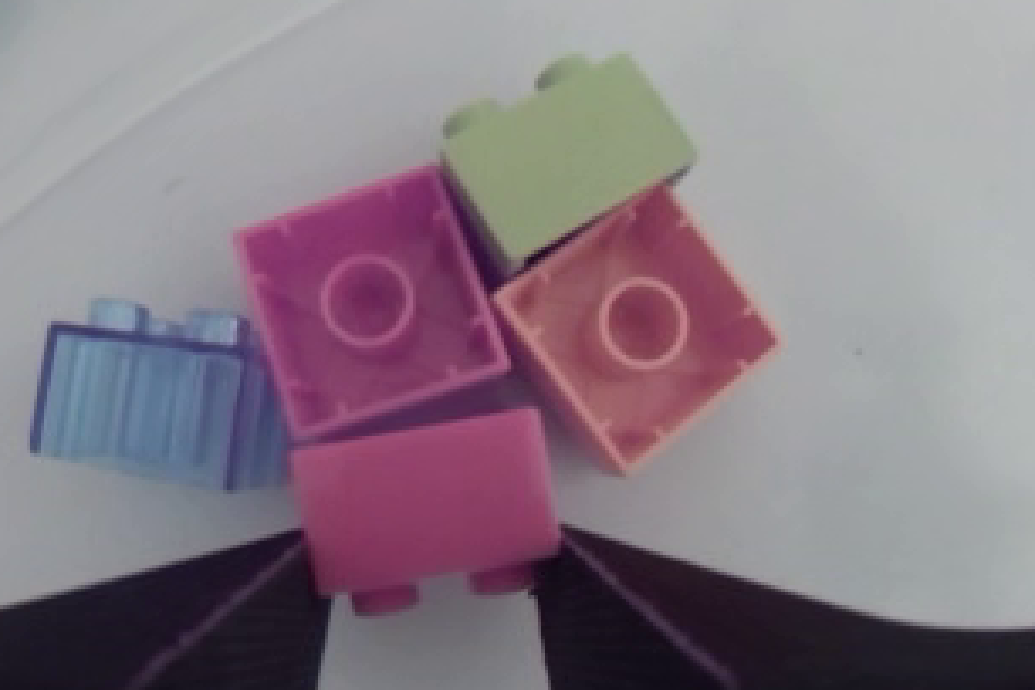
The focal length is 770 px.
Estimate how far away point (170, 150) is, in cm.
13.5
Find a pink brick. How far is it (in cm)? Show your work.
Position in the image: (421, 502)
Opposite edges: (304, 534), (548, 492)
Apparent size = √((548 - 304)² + (534 - 492)²) = 248 px
Physical size ≈ 2.9 cm
Distance from the camera = focal length × physical size / apparent size = 770 × 2.9 / 248 = 9.0 cm
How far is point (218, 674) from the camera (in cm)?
6.1
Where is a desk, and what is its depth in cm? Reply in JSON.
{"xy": [1006, 194], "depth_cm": 12.9}
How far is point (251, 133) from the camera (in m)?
0.135
